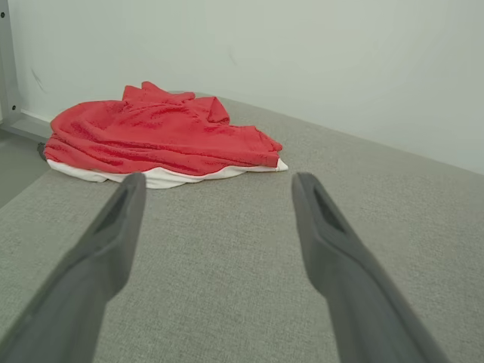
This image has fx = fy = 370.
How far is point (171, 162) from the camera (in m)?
0.364
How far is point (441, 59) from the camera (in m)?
0.602
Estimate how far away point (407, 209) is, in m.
0.380
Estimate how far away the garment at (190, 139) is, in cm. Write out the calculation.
Actual size ≈ 26.3 cm
Endpoints: (52, 123), (280, 150)
Size in pixels = √((280 - 52)² + (150 - 123)²) = 230 px
Depth = focal length · actual size / size in pixels = 370 · 26.3 / 230 = 42.3 cm
